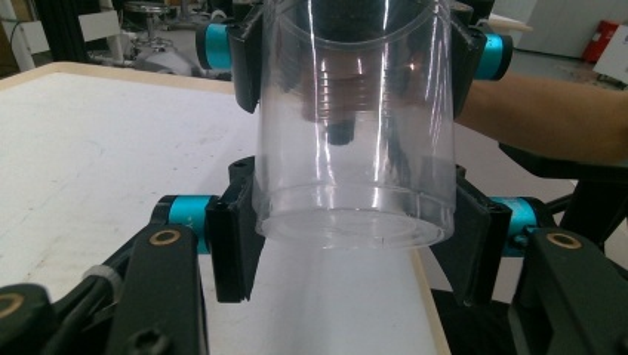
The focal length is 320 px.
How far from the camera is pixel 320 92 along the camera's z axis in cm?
7.8

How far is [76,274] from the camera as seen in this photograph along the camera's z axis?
0.208 metres

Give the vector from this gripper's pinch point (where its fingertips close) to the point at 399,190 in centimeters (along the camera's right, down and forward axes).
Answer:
(1.0, -0.3, -3.6)

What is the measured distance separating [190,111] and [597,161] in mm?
493

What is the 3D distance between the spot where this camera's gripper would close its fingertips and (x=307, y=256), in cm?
14.9

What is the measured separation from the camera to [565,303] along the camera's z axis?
0.181 feet

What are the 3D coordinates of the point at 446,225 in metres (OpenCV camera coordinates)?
(0.033, 0.012, 0.080)

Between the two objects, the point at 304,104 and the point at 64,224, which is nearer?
the point at 304,104

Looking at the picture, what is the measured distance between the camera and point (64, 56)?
43.20 inches

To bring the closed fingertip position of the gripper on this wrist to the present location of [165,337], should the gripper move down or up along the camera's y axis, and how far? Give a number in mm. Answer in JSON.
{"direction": "down", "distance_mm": 17}

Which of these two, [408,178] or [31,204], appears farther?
[31,204]

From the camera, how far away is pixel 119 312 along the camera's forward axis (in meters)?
0.051

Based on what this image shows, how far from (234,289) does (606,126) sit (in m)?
0.385

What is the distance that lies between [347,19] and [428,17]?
0.070 feet

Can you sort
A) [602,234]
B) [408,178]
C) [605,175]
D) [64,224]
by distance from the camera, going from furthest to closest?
[602,234] > [605,175] > [64,224] > [408,178]

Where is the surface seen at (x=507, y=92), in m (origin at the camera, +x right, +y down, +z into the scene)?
(0.176, -0.076, 0.288)

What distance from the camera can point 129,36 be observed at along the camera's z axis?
267.3cm

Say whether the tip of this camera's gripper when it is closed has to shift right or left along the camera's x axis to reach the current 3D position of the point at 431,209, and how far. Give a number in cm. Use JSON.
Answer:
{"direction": "right", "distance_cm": 1.8}

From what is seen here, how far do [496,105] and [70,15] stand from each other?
1.325 m

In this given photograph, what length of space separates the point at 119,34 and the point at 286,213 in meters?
2.903

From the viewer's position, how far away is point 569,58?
3851 mm

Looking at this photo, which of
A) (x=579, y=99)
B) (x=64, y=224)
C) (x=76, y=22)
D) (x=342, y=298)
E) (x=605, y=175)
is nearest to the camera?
(x=342, y=298)

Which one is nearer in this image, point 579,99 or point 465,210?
point 465,210

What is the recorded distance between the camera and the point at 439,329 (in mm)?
208

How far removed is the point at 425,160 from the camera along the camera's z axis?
3.11 inches

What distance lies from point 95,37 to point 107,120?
229.5 centimetres

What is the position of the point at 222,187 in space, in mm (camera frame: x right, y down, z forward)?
(-88, 10, 314)
